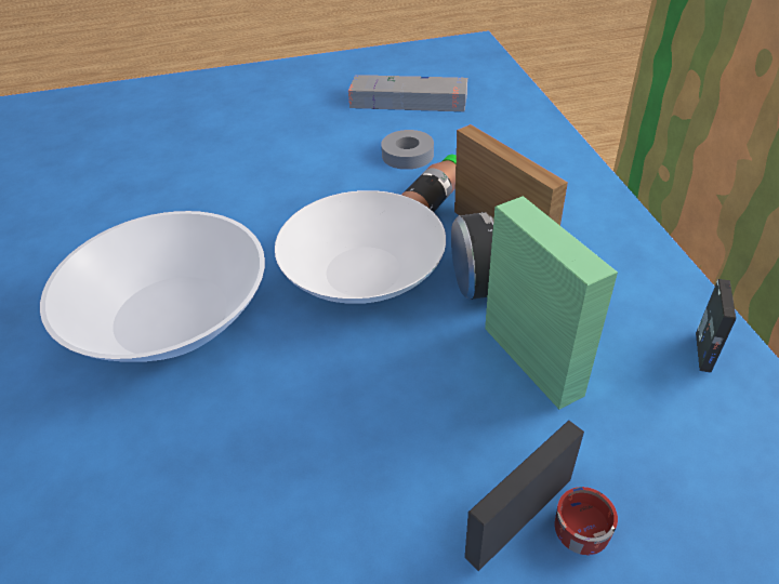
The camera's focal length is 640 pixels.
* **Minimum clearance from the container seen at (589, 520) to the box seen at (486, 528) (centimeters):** 0.9
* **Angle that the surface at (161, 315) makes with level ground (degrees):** 0
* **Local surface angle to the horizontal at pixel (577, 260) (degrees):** 0
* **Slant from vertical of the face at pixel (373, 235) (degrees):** 57
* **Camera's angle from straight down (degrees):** 47
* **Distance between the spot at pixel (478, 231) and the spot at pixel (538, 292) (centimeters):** 11.4
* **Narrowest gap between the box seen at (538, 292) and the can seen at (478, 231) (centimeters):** 1.1
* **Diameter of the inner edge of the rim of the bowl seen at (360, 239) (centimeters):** 17.5
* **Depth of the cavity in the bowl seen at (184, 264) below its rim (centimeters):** 5.3
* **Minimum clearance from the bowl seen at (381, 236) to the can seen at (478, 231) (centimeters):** 0.7
